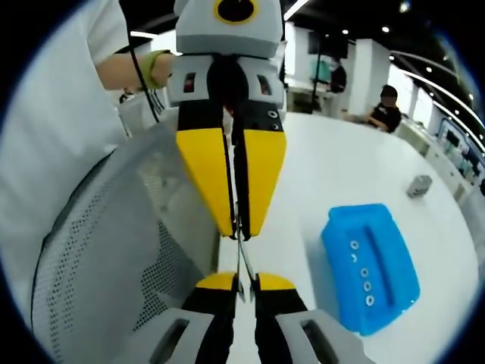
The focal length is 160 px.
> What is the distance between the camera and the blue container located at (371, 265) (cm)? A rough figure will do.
It's roughly 17 centimeters from the lens.
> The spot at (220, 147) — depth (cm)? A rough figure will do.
Roughly 7 centimeters from the viewpoint.
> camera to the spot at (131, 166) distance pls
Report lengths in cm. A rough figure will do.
15 centimeters from the camera.
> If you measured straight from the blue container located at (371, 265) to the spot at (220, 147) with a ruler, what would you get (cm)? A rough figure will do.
It's about 26 centimeters.
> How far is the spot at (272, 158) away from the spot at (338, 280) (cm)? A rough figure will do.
My estimate is 18 centimeters.
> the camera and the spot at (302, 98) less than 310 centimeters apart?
yes
